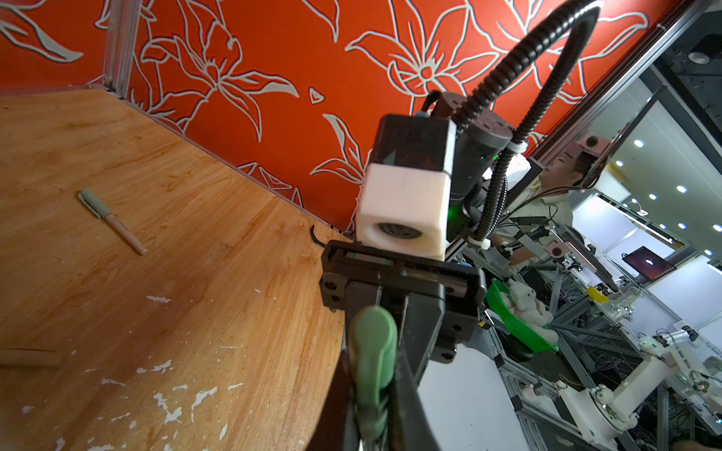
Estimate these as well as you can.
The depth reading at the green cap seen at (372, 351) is 2.8in.
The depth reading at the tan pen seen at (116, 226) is 15.2in.
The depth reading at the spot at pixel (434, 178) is 4.0in.
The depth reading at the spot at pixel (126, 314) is 12.7in.
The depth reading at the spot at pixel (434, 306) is 5.9in.
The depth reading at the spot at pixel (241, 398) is 13.0in.
